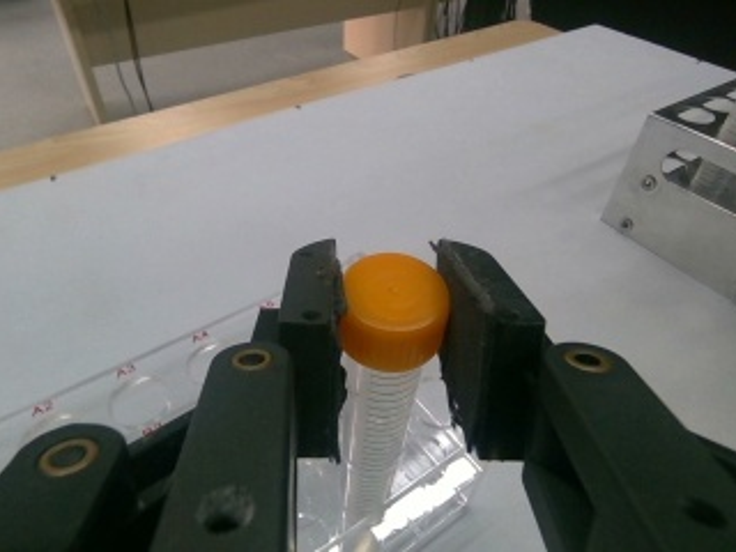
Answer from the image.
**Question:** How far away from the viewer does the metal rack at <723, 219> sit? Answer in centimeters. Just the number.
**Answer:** 26.8

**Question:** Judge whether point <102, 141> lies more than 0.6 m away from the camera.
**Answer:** no

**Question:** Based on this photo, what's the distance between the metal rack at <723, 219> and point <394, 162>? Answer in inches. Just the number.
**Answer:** 7.9

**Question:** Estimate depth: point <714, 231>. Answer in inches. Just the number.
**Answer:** 10.8

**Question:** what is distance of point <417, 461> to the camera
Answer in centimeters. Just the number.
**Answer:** 20.3

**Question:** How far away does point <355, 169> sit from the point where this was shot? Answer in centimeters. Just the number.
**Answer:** 36.2

